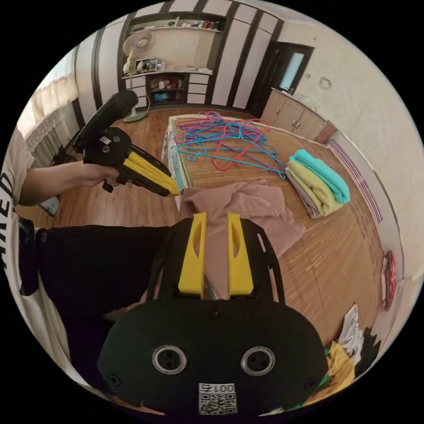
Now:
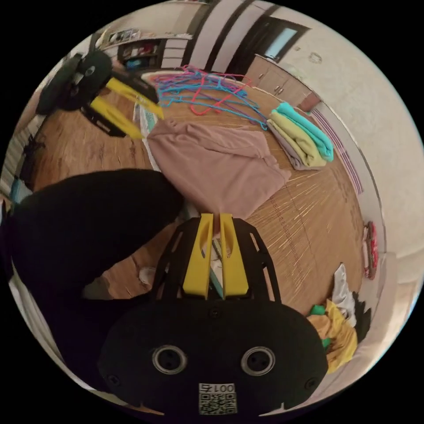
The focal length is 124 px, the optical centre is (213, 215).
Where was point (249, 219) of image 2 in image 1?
hidden
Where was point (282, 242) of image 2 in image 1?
[290, 295]
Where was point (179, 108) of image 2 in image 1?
[204, 162]
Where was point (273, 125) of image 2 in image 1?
[290, 174]
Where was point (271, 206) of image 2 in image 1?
[283, 261]
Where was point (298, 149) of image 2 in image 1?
[314, 198]
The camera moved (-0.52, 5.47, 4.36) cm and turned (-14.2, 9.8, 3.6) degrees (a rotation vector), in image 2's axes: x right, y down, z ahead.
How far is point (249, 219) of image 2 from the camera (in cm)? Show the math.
In image 1: hidden, so can't triangulate
Estimated depth ~ 24.7 cm
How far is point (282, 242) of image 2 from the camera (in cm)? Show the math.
In image 1: (290, 295)
Lens distortion: too large to triangulate
Estimated depth ~ 25.7 cm
